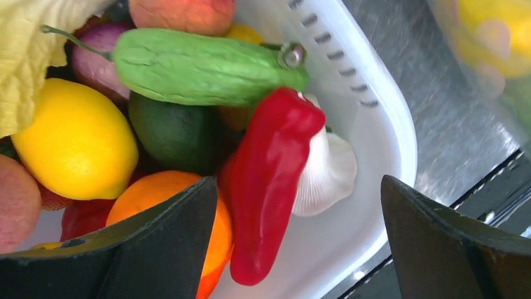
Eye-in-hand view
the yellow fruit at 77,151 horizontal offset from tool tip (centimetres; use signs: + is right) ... -13.9
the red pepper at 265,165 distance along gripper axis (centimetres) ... 2.5
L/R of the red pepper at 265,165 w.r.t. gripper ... left
